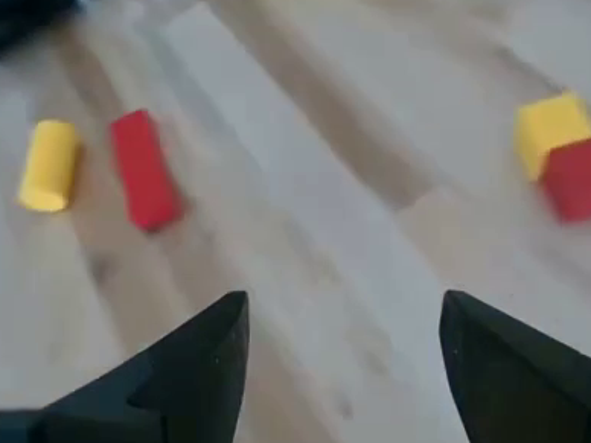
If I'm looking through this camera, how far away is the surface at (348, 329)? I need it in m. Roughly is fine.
approx. 0.27 m
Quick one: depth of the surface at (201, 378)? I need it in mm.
approx. 70 mm
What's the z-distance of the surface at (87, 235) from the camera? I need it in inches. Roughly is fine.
approx. 13 in
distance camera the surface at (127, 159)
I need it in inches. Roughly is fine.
approx. 14 in
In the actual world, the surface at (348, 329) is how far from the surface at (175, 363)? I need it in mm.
approx. 206 mm
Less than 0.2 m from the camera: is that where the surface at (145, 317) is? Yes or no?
no
